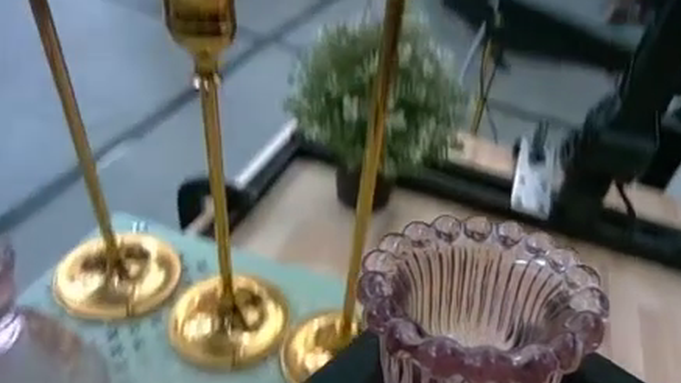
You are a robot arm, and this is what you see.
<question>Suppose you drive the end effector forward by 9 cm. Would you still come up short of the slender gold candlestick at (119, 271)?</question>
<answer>Yep</answer>
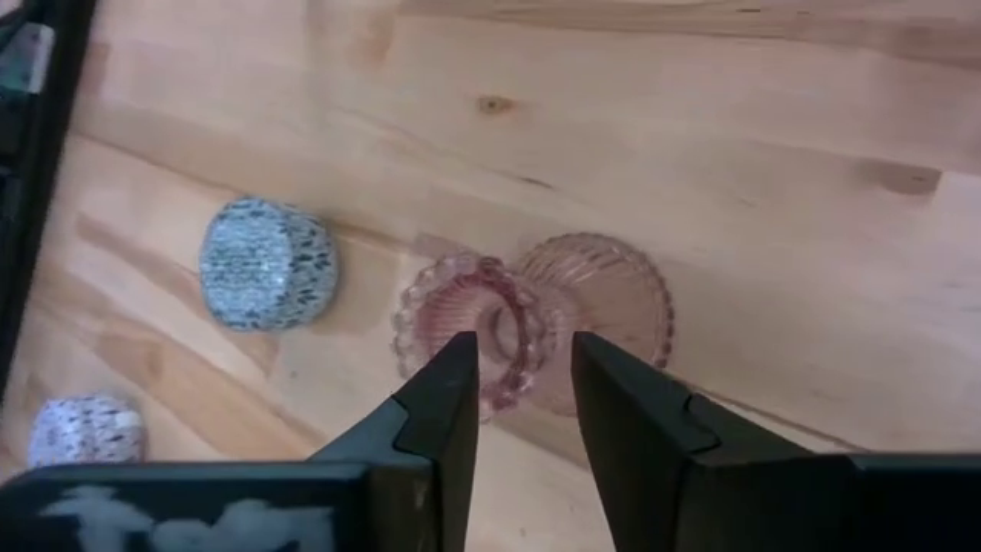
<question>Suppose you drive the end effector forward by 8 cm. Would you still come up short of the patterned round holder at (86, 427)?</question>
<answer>Yep</answer>
